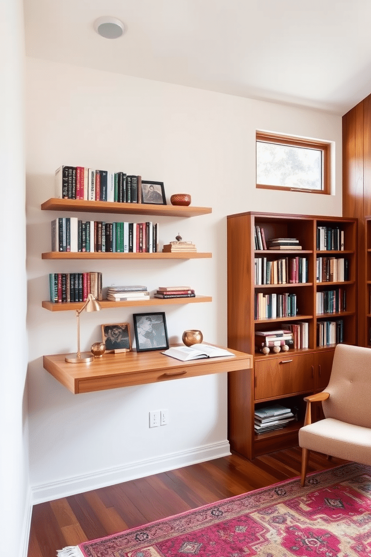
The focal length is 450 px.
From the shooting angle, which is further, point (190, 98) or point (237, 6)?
point (190, 98)

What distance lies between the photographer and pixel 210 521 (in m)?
2.52

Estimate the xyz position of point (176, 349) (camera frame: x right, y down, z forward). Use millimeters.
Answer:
(-58, 465, 2952)

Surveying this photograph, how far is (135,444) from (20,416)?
3.77 ft

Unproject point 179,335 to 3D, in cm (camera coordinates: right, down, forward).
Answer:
(-5, 42, 330)

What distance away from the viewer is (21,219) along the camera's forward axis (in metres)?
2.31

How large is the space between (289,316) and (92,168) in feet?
6.19

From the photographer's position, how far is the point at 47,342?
2817 mm

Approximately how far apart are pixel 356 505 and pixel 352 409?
614mm

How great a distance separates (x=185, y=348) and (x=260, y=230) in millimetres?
1111

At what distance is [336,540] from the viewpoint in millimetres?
2330

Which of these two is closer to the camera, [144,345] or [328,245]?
[144,345]

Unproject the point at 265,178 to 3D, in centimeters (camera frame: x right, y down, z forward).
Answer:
(66, -82, 378)

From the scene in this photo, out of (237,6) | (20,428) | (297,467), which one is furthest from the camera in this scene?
(297,467)

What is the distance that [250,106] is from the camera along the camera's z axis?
361cm

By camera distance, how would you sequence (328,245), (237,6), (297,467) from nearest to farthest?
(237,6)
(297,467)
(328,245)

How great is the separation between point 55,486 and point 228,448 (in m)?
1.34

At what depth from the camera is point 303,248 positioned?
3.73 m

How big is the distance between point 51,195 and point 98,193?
32 centimetres

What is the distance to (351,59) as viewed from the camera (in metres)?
3.36

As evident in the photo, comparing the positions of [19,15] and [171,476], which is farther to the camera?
[171,476]

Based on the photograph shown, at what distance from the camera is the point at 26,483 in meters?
2.48

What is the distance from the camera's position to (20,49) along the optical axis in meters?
2.23
